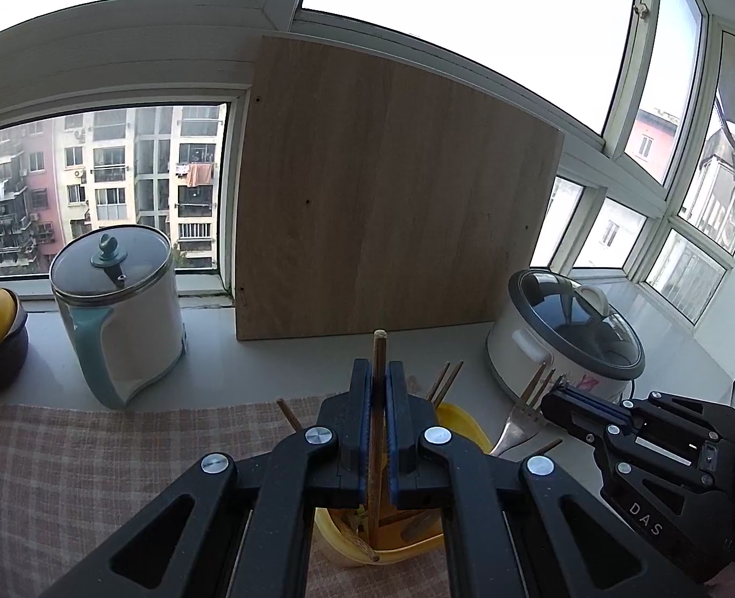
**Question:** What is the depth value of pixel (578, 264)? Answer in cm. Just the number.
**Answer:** 102.3

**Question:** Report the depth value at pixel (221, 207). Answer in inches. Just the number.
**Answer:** 18.2

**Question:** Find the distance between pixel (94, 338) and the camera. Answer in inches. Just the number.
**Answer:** 9.2

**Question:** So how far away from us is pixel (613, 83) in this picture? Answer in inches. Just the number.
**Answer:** 22.9

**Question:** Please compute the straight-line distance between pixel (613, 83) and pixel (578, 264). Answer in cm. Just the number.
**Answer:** 65.3

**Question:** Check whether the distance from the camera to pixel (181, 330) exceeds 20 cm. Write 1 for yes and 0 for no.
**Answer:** 1

